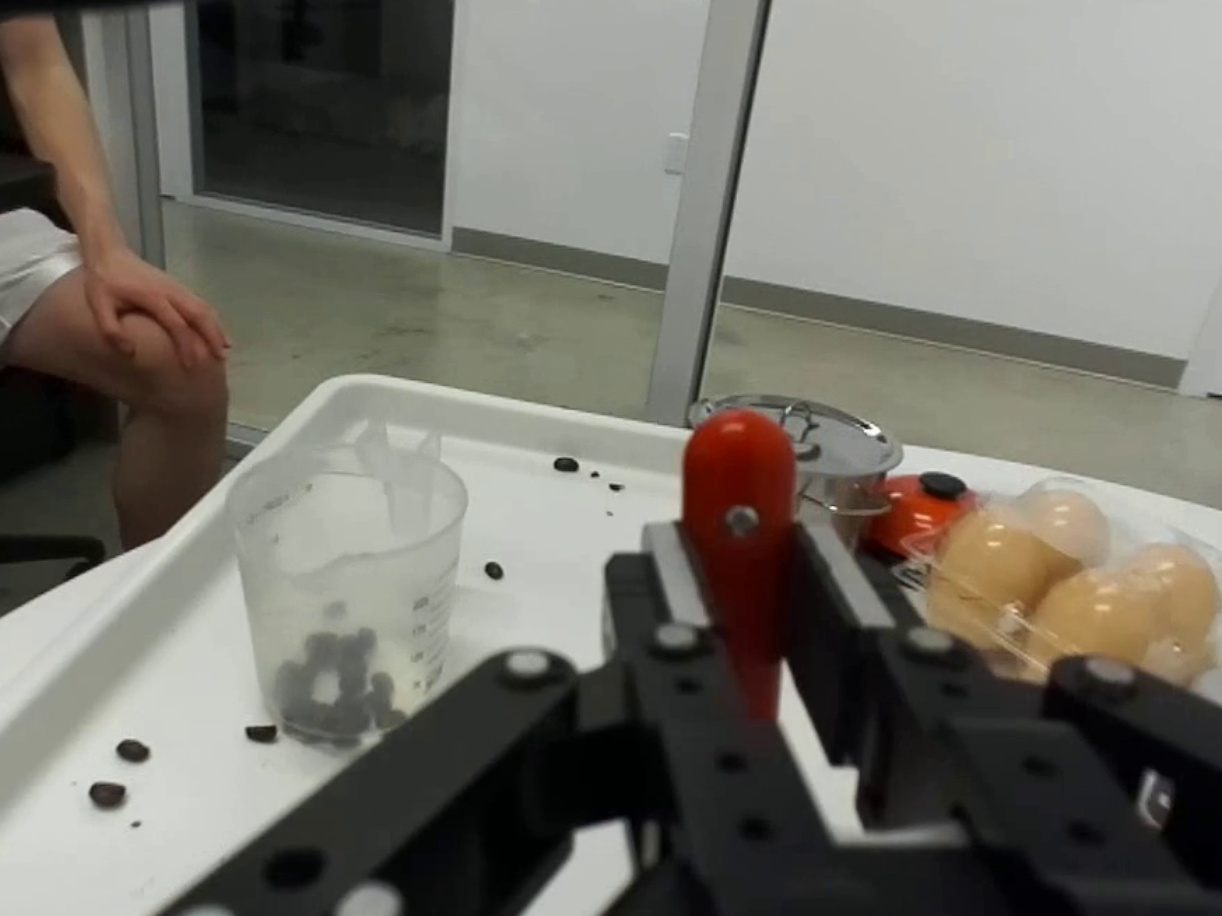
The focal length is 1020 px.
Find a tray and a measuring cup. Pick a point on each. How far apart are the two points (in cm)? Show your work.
Tray: pixel (46, 873), depth: about 30.3 cm
Measuring cup: pixel (344, 509), depth: about 39.5 cm
Difference in the image plane: about 12.6 cm
Depth difference = 39.5 - 30.3 = 9.2 cm
Straight-line distance = sqrt(difference in the image plane^2 + depth difference^2) = sqrt(12.6^2 + 9.2^2) = 15.6 cm
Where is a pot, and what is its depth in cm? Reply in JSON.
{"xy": [847, 453], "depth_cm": 46.7}
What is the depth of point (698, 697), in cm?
11.6
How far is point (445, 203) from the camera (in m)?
3.13
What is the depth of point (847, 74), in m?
2.70
